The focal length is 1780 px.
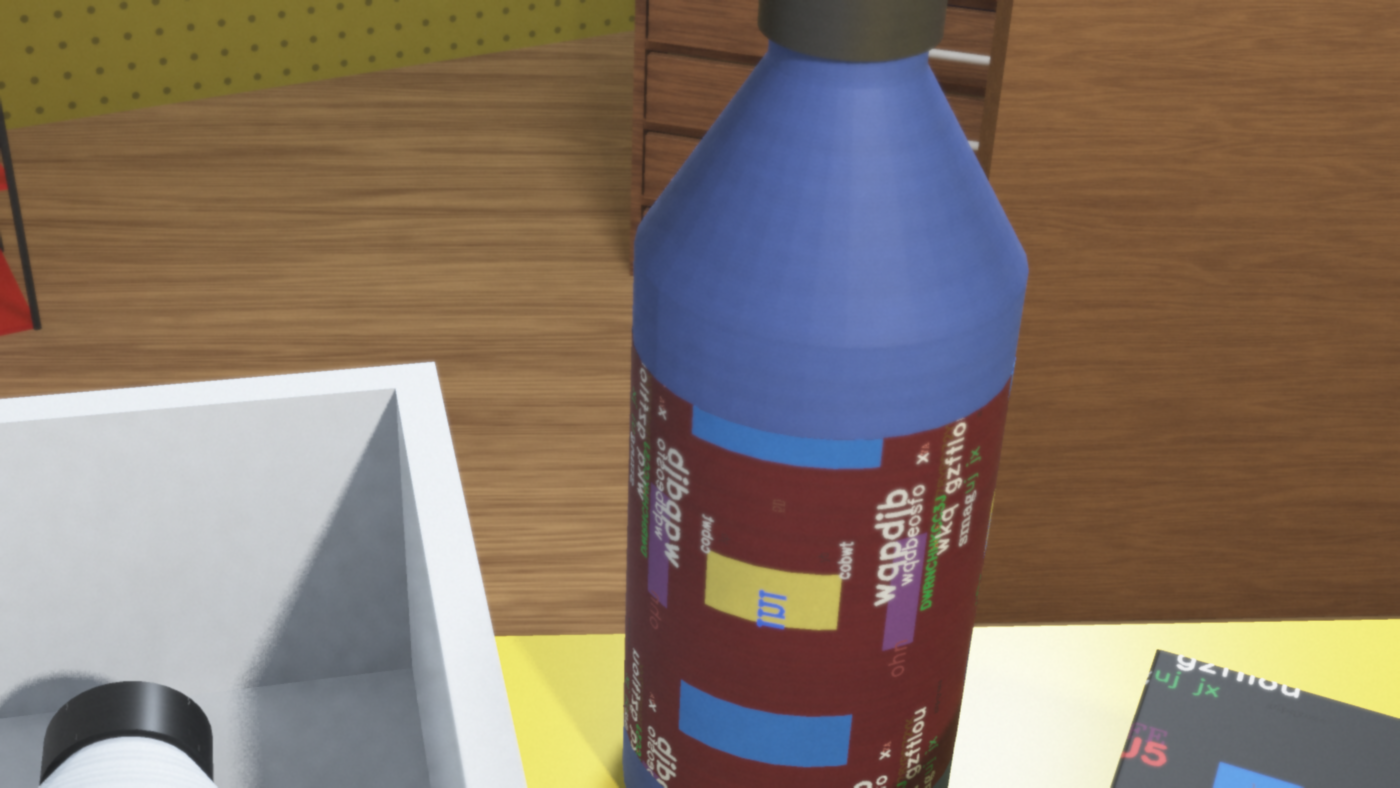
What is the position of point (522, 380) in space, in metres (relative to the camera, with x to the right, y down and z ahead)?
(-0.212, -0.016, 2.123)

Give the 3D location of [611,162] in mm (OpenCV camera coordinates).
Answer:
(-133, -347, 2661)

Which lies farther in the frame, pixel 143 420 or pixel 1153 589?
pixel 1153 589

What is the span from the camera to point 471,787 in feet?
0.846

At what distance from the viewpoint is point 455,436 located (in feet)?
6.608

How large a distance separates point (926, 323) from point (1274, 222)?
1.355 metres

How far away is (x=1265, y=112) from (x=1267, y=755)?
1.300 meters

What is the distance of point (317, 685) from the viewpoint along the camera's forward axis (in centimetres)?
38.2

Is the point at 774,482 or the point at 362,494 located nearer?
the point at 774,482

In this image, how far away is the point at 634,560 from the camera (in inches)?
12.99

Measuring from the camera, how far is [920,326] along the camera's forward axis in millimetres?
281

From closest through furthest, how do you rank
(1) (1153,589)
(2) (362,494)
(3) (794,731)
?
(3) (794,731), (2) (362,494), (1) (1153,589)

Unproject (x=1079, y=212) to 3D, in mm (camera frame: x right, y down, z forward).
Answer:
(326, -156, 1526)

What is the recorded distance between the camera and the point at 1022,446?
1652 mm

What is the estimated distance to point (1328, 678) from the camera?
402 millimetres

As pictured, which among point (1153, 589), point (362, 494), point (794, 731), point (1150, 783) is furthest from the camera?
point (1153, 589)

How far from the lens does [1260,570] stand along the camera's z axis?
175.3cm

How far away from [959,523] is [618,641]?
0.119m

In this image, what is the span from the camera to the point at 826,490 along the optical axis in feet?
0.960

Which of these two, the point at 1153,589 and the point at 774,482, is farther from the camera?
the point at 1153,589

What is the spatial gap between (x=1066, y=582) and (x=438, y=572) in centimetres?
150.5

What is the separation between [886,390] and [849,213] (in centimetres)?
2.9

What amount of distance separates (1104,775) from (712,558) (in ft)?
0.385
